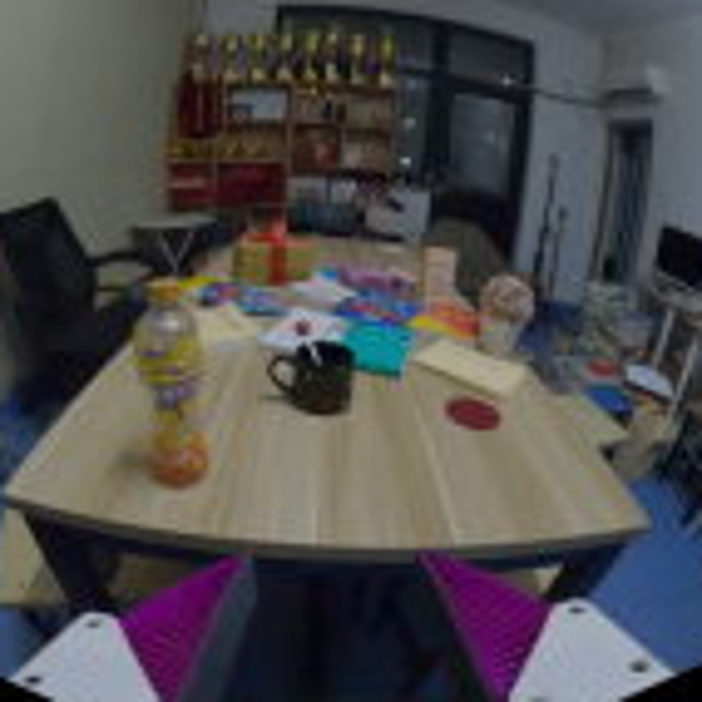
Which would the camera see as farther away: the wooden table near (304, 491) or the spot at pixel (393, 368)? the spot at pixel (393, 368)
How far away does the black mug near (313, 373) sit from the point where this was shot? around 58.9 centimeters
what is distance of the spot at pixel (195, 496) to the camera around 42.6 centimeters
